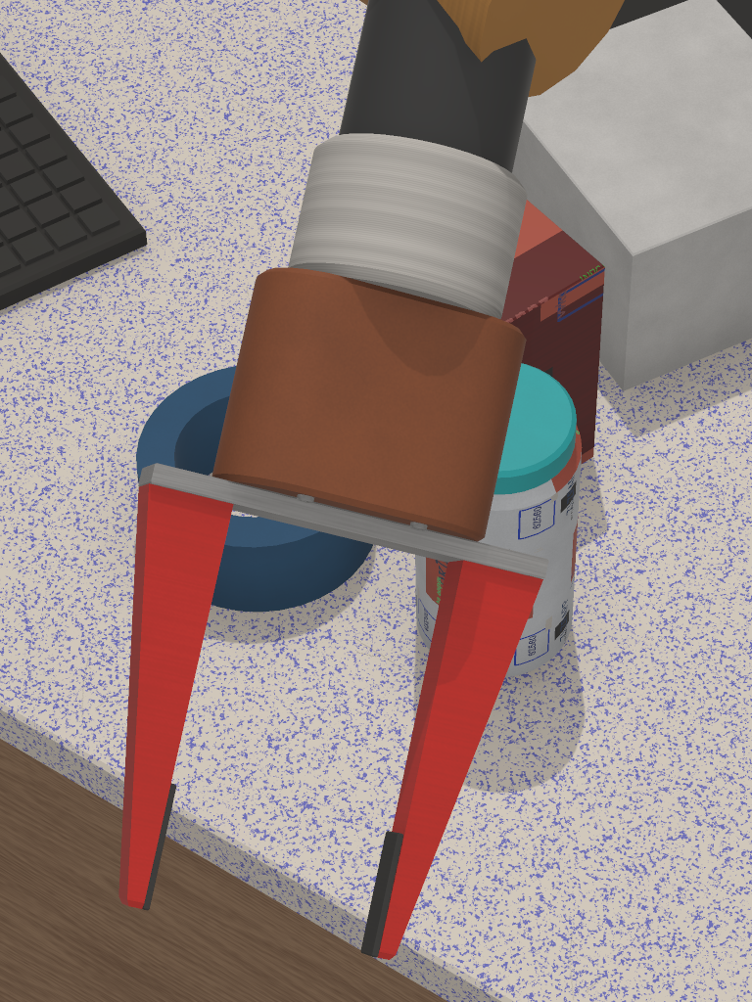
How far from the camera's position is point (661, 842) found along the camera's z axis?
1.275m

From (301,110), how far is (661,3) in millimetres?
345

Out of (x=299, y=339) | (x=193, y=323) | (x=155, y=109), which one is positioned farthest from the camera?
(x=155, y=109)

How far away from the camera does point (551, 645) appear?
1323 mm

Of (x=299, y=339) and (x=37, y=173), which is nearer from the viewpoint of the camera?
(x=299, y=339)

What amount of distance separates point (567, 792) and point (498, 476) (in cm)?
15.9

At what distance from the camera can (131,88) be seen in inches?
62.44

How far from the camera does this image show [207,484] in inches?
32.68

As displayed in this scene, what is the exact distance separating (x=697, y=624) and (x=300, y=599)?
0.183 meters

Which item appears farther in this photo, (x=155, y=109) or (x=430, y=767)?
(x=155, y=109)

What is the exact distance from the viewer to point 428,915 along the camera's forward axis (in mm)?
1254

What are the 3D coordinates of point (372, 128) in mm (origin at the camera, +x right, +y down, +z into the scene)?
(-1, -107, 843)

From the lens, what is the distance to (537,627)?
1.304 metres

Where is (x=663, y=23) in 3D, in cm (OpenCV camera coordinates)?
(14.3, -23.8, 146.8)

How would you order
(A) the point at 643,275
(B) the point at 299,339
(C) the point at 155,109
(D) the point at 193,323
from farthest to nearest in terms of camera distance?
(C) the point at 155,109, (D) the point at 193,323, (A) the point at 643,275, (B) the point at 299,339

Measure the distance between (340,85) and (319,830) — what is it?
47.6 cm

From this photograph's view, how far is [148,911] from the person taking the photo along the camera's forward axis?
196.0cm

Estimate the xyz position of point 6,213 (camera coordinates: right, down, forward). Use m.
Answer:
(-0.189, -0.147, 1.506)

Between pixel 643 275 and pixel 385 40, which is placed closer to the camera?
pixel 385 40

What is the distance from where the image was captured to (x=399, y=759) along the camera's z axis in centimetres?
130.5

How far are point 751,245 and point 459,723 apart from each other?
0.608 meters

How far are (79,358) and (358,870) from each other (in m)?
0.331

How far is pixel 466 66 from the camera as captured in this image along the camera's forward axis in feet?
2.759
